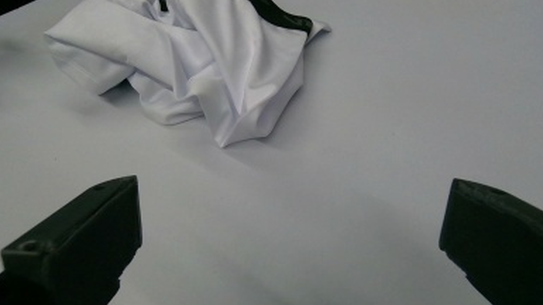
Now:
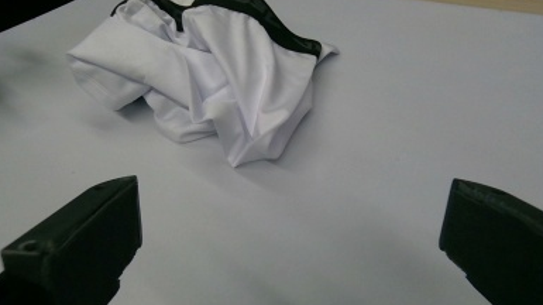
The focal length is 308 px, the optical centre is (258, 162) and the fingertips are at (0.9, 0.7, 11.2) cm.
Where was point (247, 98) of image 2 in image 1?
[234, 74]
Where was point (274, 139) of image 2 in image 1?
[262, 115]
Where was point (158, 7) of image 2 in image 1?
out of view
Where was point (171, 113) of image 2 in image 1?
[157, 95]
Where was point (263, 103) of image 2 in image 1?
[250, 79]
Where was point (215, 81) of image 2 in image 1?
[200, 58]
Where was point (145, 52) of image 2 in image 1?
[127, 31]
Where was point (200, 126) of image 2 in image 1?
[186, 106]
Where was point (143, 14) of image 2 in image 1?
out of view
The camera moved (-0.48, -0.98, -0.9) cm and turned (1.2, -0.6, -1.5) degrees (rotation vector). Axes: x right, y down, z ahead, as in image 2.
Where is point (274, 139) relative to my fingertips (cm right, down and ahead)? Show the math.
Match in image 1: (262, 115)
Lens distortion: small
With the camera's turn undone = (262, 115) rotated by (-1.2, 0.6, 1.5) degrees = (266, 122)
Parallax in y = 122 - 139 = -17 px
Pixels from centre = 122 - 162 = -40 px
Depth = (focal length * move down - pixels from centre * move ahead) / parallax = (308 * (-0.98) - (-40) * (-0.9)) / (-17) = (-301.84 - 36) / (-17) = -337.84 / (-17) = 19.9 cm
Right of the camera = (x - centre x) * depth / focal length = (274 - 258) * 19.9 / 308 = 1.0 cm
Down from the camera = (y - centre y) * depth / focal length = (139 - 162) * 19.9 / 308 = -1.5 cm
Offset = (right, down, depth) - fingertips = (1.0, -1.5, 19.9) - (0.9, 0.7, 11.2) = (0.1, -2.2, 8.7) cm
Between the fingers? no
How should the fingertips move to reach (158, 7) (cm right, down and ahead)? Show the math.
Match in image 1: out of view, so can't triangulate
Depth by eye: about 27.3 cm
Right of the camera = (x - centre x) * depth / focal length = (158 - 258) * 27.3 / 308 = -8.9 cm
Down from the camera = (y - centre y) * depth / focal length = (7 - 162) * 27.3 / 308 = -13.7 cm
Offset = (right, down, depth) - fingertips = (-8.9, -13.7, 27.3) - (0.9, 0.7, 11.2) = (-9.8, -14.4, 16.1) cm
Between the fingers? no
